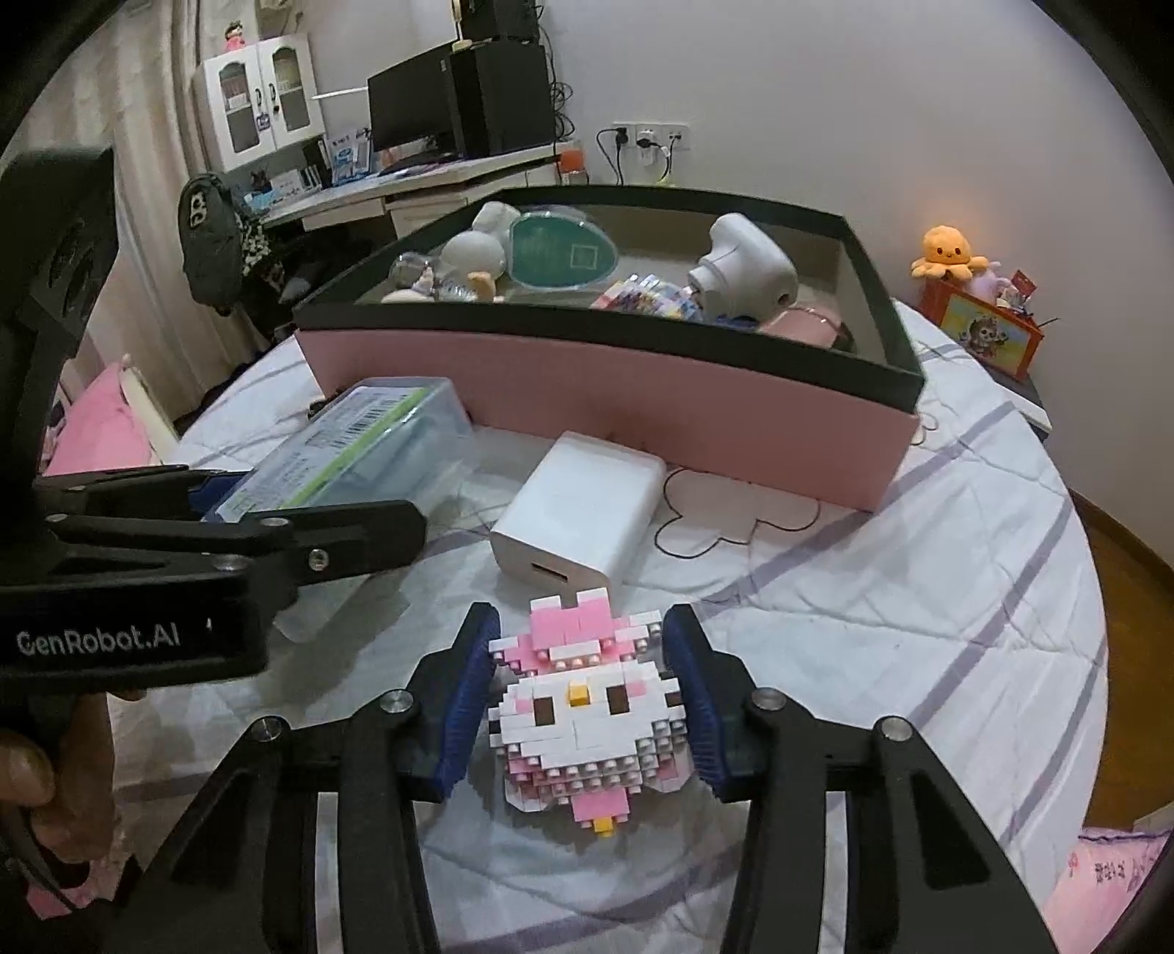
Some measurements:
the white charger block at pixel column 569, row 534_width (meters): 0.039
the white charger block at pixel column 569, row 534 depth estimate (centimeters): 12.7
